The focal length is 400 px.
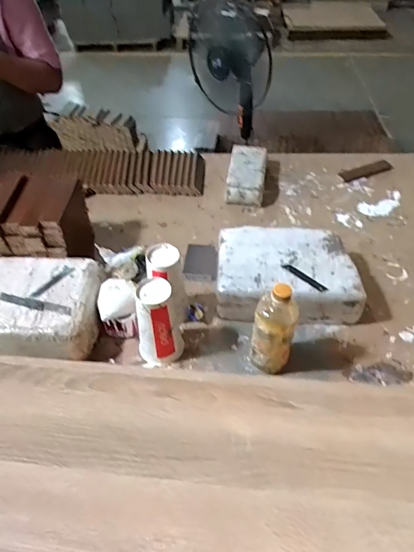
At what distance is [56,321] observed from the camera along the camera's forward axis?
2.458 ft

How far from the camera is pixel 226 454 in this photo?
39.9 centimetres

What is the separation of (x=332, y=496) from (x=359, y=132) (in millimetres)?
2441

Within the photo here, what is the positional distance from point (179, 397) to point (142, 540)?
14.2 centimetres

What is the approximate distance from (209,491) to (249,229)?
0.638m

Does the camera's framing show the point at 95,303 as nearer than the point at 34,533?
No

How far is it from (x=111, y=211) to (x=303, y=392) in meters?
0.845

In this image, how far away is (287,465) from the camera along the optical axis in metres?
0.389

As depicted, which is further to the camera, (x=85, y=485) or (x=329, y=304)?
(x=329, y=304)

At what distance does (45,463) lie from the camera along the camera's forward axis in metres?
0.399

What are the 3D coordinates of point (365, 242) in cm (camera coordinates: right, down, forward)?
(40.9, -8.6, 102.2)

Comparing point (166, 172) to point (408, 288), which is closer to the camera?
point (408, 288)

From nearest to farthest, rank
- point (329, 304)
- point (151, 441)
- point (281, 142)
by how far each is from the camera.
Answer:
point (151, 441) → point (329, 304) → point (281, 142)

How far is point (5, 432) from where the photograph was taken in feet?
1.404

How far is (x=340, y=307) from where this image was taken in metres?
0.798

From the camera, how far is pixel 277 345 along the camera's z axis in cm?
67.9

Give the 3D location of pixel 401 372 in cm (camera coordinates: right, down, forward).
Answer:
(37.2, 18.4, 75.9)

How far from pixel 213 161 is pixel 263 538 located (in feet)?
3.523

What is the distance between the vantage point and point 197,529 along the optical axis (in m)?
0.350

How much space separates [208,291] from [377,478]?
62.9 centimetres

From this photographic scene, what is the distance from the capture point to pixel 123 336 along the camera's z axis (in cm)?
81.2

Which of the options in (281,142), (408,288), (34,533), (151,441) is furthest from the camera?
(281,142)

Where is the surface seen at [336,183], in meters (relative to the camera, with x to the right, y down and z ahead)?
(0.391, -0.279, 1.201)
